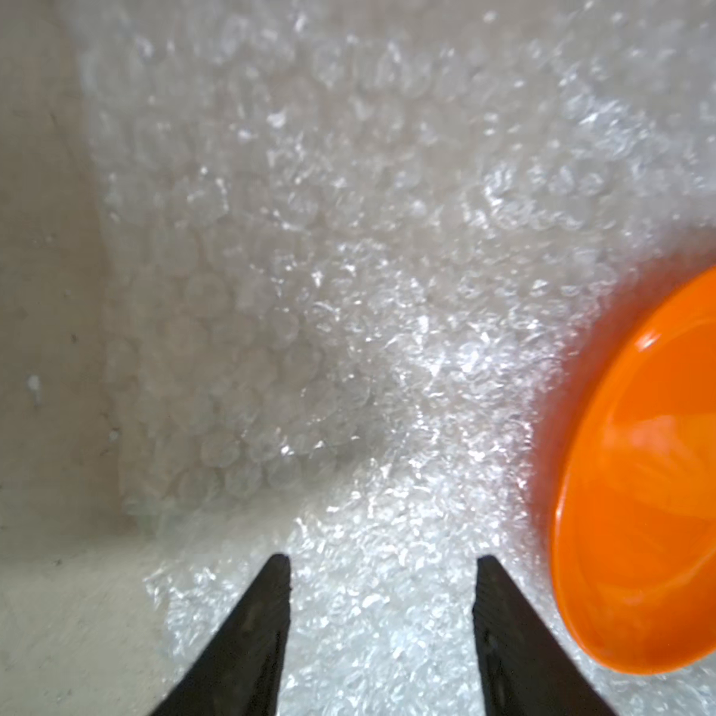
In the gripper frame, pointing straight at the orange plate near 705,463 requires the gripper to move down.
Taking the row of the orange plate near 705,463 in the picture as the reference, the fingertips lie below it.
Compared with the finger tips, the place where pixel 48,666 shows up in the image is lower.
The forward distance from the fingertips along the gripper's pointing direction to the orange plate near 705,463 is 6.3 cm.
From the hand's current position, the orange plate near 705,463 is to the right.
